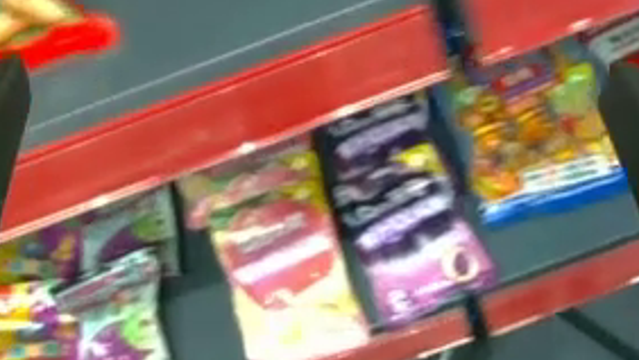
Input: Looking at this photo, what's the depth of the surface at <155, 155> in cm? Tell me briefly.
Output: It's 35.6cm away.
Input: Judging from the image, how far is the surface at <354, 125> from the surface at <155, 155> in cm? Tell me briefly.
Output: I'd say 44.8cm.
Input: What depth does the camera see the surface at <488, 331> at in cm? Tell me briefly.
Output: The camera is 71.9cm from the surface at <488, 331>.
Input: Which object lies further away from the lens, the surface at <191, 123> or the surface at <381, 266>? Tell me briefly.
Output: My answer is the surface at <381, 266>.
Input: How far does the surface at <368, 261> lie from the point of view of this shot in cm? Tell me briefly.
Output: It's roughly 72.1cm from the lens.
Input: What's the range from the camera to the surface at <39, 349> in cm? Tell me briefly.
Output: 74.7cm or so.
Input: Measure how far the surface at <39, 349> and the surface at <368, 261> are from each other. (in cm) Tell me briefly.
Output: Close to 34.3cm.
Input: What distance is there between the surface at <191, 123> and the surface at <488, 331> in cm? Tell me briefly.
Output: ~45.9cm
